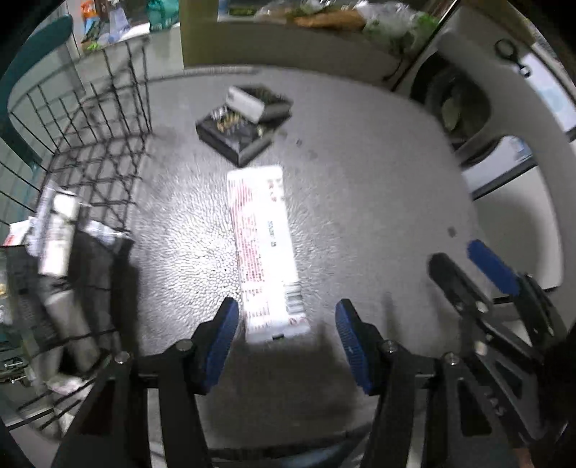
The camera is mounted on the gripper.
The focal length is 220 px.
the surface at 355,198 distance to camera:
8.1 in
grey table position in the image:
360,180
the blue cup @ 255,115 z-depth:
no blue cup in this image
